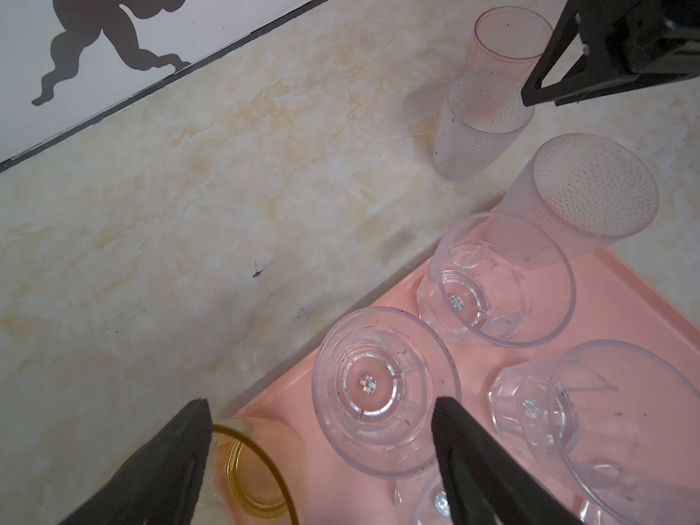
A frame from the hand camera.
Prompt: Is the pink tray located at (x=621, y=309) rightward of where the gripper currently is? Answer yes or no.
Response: yes

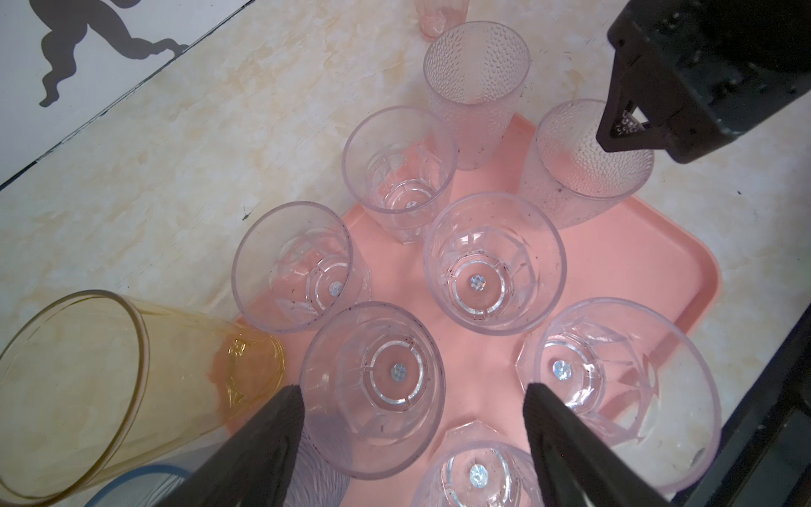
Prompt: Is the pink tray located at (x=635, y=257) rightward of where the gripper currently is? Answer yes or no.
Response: yes

